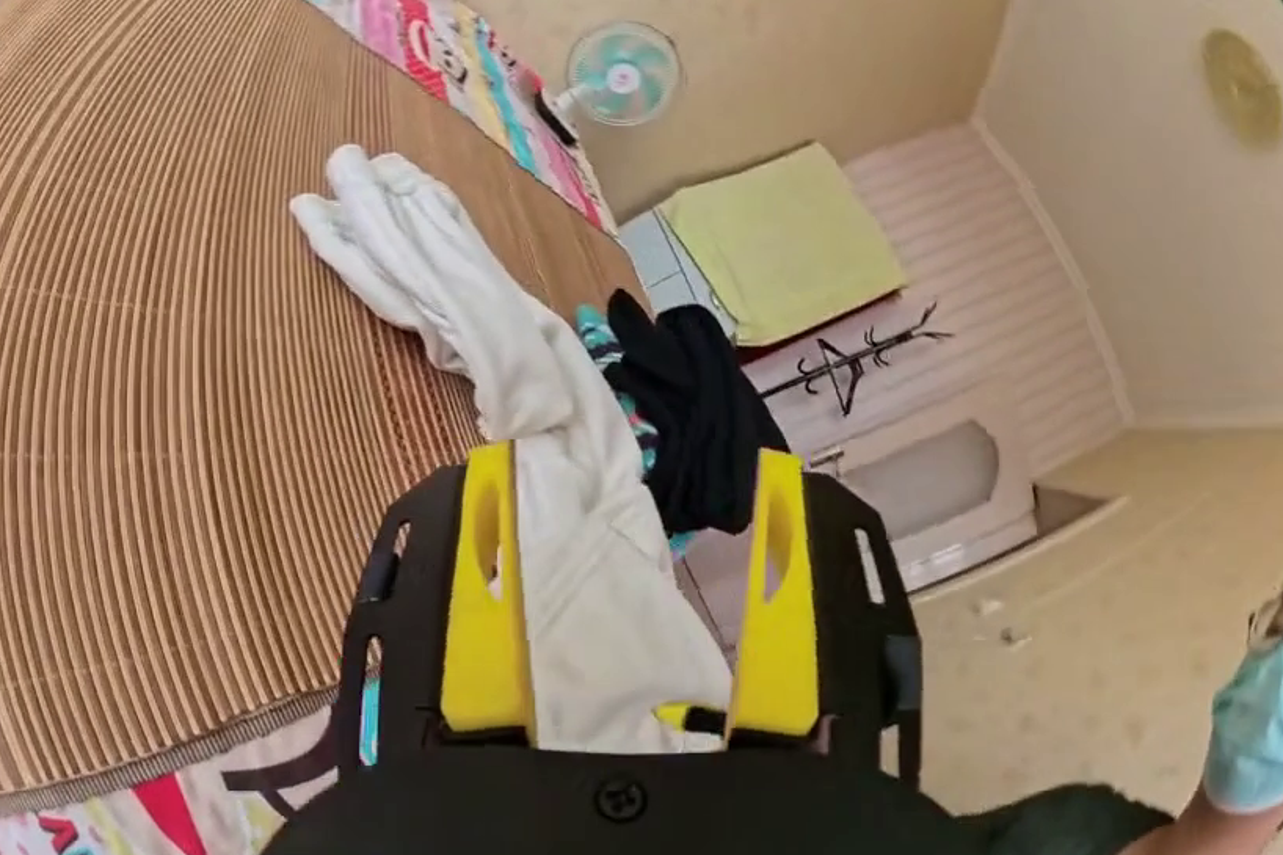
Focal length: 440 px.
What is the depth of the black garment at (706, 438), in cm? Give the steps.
Actual span ≈ 41.4 cm
Edge pixels: (658, 317), (743, 530)
Span in the image = √((743 − 658)² + (530 − 317)²) = 229 px
Depth = focal length × actual span ÷ span in the image = 440 × 41.4 ÷ 229 = 79.5 cm
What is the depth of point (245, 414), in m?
0.233
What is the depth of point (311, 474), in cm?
27.0
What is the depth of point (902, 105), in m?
1.799
